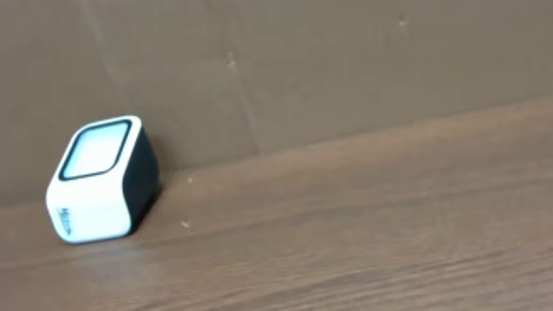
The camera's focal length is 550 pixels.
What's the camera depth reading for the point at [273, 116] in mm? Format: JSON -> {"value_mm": 639}
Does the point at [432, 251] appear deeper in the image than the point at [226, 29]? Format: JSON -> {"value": false}
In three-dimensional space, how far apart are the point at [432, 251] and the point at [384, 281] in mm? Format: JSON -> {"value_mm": 46}
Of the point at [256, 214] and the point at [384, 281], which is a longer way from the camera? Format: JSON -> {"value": "point at [256, 214]"}
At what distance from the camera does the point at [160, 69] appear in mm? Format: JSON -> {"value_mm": 637}
